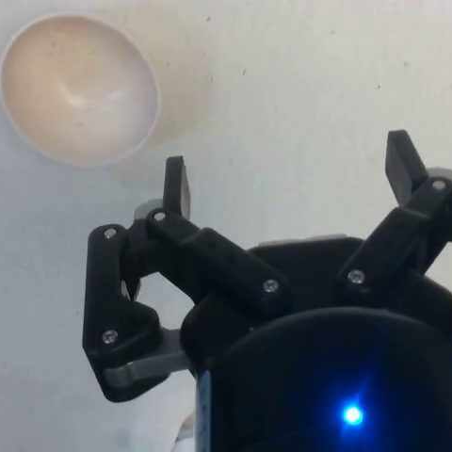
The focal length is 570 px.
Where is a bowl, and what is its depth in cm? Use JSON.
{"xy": [78, 87], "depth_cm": 48.3}
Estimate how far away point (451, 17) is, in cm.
45.3
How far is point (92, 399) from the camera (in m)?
0.756
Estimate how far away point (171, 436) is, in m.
0.805
